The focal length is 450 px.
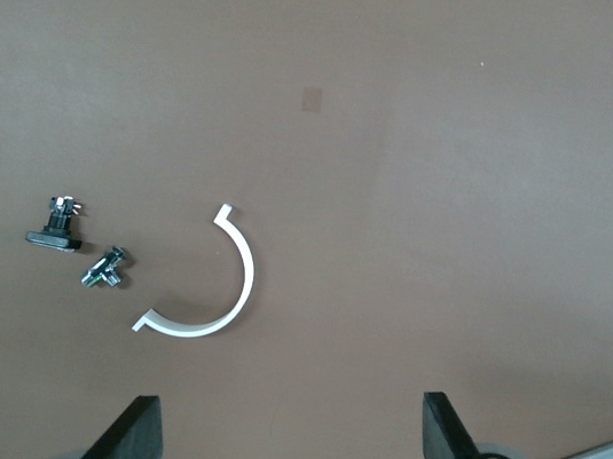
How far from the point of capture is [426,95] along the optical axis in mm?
542

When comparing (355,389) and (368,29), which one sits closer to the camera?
(368,29)

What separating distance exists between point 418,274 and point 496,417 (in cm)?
22.2

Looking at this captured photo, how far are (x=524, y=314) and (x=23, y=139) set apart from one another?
669mm

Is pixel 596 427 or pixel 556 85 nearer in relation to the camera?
pixel 556 85

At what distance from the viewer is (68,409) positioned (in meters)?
0.586

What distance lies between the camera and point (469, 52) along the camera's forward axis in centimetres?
53.6

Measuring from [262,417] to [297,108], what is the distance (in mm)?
401

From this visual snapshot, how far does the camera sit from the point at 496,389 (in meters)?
0.571

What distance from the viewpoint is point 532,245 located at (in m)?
0.555

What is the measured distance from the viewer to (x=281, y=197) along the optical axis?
55.7cm

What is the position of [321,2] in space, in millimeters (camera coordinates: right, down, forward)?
(18, -273, 535)

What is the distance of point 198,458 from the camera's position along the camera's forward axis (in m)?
0.589

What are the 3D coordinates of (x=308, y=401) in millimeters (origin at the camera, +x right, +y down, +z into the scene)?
(3, 226, 579)

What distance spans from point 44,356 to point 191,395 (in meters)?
0.197

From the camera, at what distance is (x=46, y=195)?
562 millimetres

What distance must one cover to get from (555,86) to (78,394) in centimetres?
72.4

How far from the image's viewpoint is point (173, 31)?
54.2 centimetres

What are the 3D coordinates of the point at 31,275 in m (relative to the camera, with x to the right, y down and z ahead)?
(-0.349, 0.058, 0.572)

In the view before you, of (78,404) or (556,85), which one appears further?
(78,404)

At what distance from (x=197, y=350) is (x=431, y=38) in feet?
1.605
